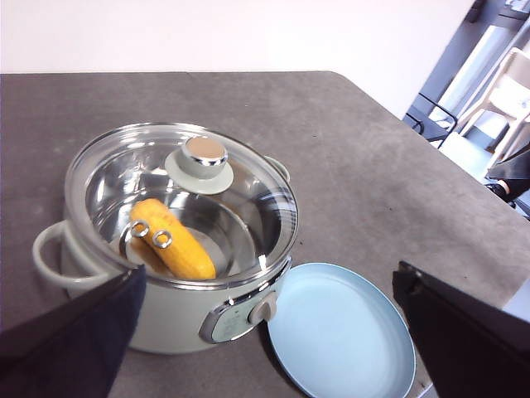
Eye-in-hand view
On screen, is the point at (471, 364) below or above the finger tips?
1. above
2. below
2. below
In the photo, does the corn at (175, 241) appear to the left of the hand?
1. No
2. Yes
2. Yes
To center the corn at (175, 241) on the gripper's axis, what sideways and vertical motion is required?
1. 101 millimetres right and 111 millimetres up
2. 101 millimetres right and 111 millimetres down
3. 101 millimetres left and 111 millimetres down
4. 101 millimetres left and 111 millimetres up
3. 101 millimetres left and 111 millimetres down
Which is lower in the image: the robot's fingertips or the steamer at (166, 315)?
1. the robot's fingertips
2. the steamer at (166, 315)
2. the steamer at (166, 315)
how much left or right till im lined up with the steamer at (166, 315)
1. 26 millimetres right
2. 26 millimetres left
2. 26 millimetres left
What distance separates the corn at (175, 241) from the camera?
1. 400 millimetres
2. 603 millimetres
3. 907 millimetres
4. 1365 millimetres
1. 400 millimetres
